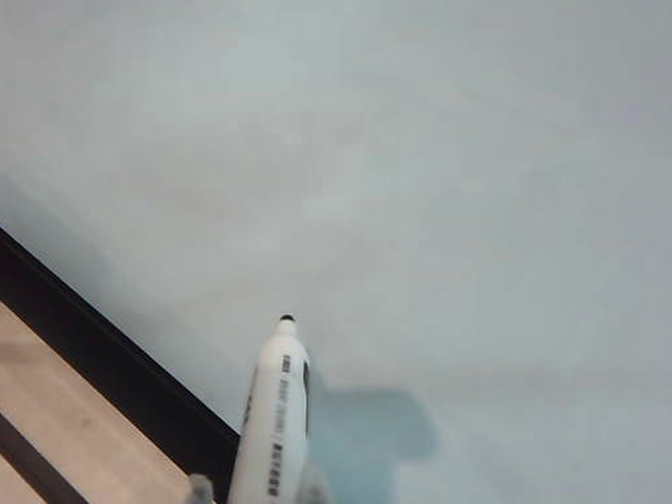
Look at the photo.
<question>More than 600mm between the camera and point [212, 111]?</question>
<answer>nope</answer>
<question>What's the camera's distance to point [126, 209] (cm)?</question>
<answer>Around 32.8cm.</answer>
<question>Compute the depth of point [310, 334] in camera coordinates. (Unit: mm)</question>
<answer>About 275mm.</answer>
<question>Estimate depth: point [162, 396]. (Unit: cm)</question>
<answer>37.3cm or so.</answer>
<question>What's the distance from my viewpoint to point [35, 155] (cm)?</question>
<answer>38.5cm or so.</answer>
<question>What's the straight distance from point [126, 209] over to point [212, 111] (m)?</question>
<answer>It's about 0.100m.</answer>
